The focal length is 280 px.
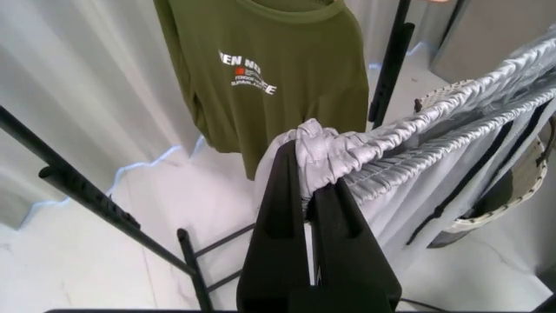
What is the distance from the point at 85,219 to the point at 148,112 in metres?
0.553

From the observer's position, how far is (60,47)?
87.0 cm

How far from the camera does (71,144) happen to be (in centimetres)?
109.0

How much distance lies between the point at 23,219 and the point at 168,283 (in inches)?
30.57

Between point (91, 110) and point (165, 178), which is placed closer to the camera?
point (91, 110)

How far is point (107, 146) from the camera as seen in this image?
4.060ft

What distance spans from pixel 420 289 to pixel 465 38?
123.9 cm

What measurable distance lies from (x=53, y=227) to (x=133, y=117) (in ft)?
2.008

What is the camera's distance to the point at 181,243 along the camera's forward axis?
3.624 ft

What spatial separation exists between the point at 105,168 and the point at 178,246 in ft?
1.664

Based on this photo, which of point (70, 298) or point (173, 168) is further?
point (173, 168)

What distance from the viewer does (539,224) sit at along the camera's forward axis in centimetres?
103.7

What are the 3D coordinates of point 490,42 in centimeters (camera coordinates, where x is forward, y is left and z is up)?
(132.5, -100.9, 54.6)

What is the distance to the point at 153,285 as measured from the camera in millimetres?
1054

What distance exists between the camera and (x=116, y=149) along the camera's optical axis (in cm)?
126.8

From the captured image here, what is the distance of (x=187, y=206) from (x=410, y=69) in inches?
57.12

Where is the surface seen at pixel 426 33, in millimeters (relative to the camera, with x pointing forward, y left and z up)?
(1664, -884, 736)

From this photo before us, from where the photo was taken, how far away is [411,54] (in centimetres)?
172.2

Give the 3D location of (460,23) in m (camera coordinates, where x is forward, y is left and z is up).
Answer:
(1.405, -0.922, 0.675)

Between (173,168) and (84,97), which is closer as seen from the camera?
(84,97)

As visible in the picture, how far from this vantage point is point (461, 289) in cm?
95.6
